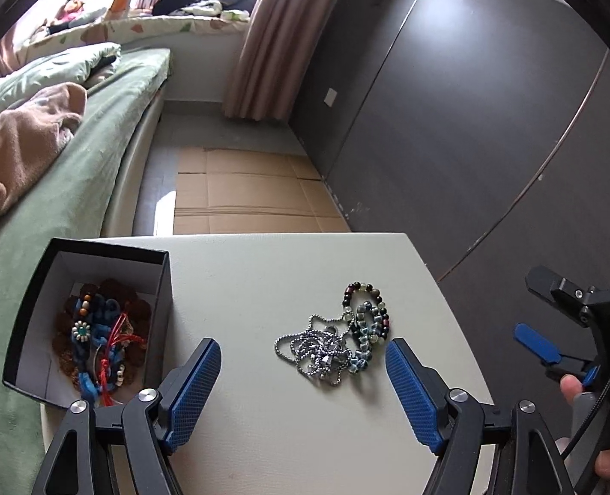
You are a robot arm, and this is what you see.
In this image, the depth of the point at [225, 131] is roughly 52.7 in.
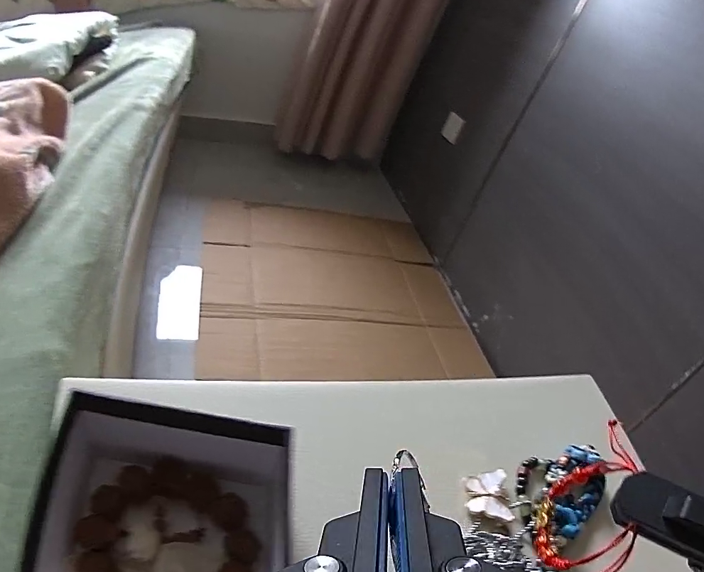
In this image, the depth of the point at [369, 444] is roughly 10.0 in.
